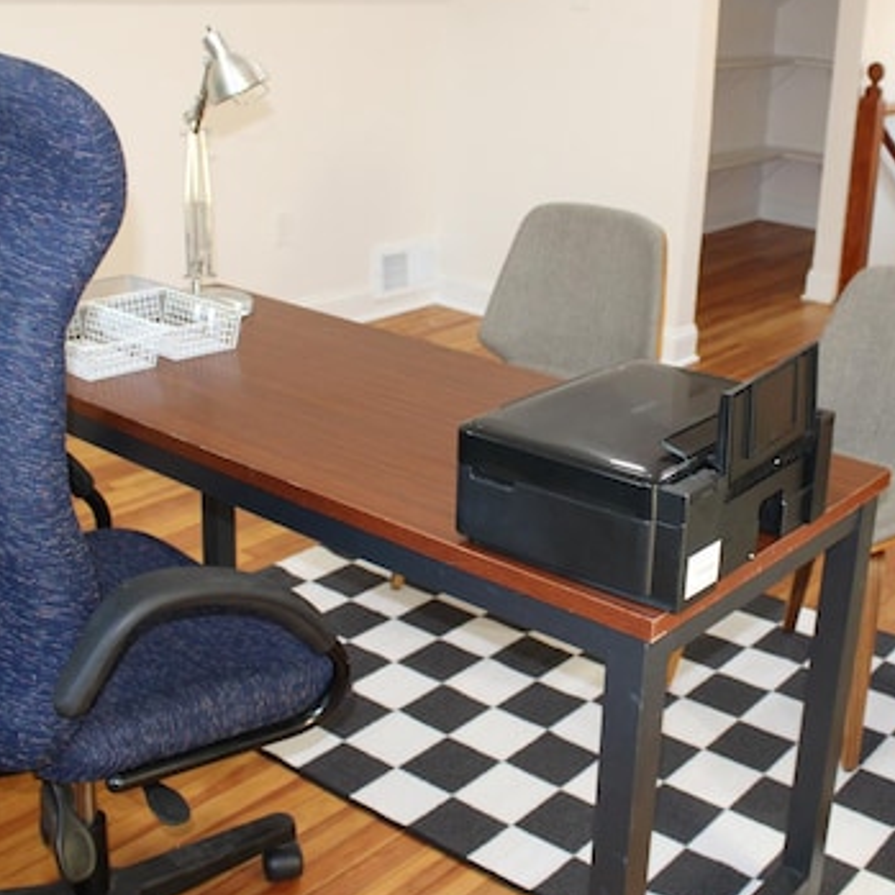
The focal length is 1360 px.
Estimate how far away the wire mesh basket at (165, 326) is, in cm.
243.6
